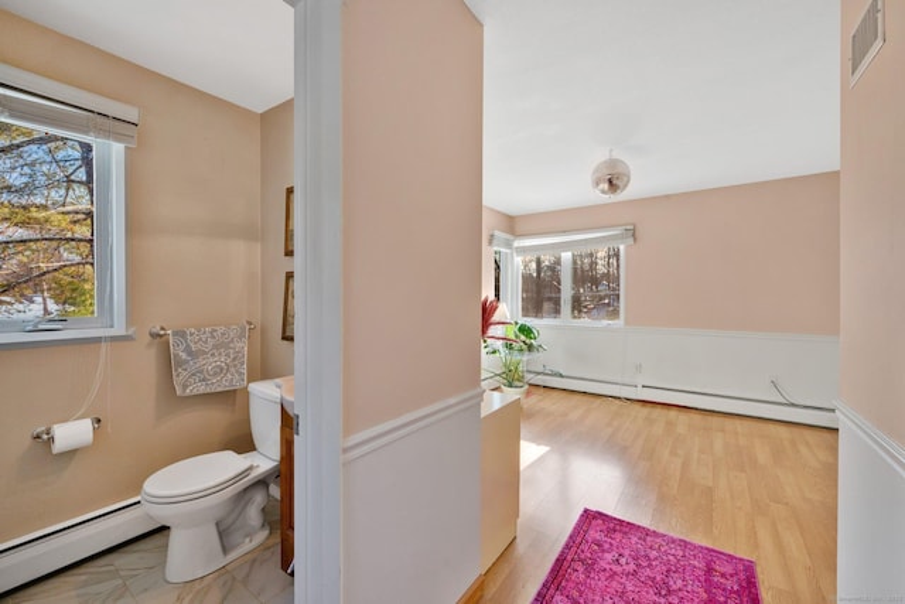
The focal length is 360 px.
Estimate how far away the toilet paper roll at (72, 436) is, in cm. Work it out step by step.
Opposite edges: (50, 440), (94, 430)
Actual span ≈ 18.9 cm
Span in pixels = √((94 - 50)² + (440 - 430)²) = 45 px
Depth = focal length · actual span / span in pixels = 360 · 18.9 / 45 = 151.2 cm
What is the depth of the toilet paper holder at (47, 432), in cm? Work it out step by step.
Opposite edges: (31, 437), (102, 421)
Actual span ≈ 30.4 cm
Span in pixels = √((102 - 31)² + (437 - 421)²) = 73 px
Depth = focal length · actual span / span in pixels = 360 · 30.4 / 73 = 149.9 cm
